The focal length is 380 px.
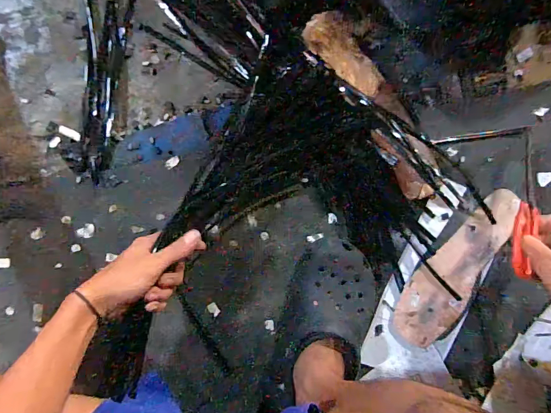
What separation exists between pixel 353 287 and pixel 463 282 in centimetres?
15.6

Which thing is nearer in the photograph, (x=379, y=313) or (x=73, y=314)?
(x=73, y=314)

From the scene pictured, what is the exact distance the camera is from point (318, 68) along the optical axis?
493mm

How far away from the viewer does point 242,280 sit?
1.751ft

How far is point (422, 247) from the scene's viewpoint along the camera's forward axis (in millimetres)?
522

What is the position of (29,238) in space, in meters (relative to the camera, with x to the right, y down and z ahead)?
(-0.332, 0.045, 0.517)

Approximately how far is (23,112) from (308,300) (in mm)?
463

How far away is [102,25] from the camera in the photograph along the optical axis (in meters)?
0.509

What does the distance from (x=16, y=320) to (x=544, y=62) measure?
2.644 feet

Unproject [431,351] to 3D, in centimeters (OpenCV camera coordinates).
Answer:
(23.2, 21.7, 54.2)

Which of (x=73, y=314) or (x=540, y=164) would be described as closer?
(x=73, y=314)

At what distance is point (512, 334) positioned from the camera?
534mm

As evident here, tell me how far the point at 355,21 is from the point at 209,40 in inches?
7.68

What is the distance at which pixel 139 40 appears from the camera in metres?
0.518

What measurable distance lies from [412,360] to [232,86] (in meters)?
0.472

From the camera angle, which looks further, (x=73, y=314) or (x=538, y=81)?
(x=538, y=81)

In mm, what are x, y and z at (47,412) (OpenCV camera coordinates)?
(-202, 184, 333)

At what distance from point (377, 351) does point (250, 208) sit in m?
0.279

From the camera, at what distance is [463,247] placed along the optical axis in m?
0.520

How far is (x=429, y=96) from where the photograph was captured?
1.731 ft

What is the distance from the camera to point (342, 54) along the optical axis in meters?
0.478
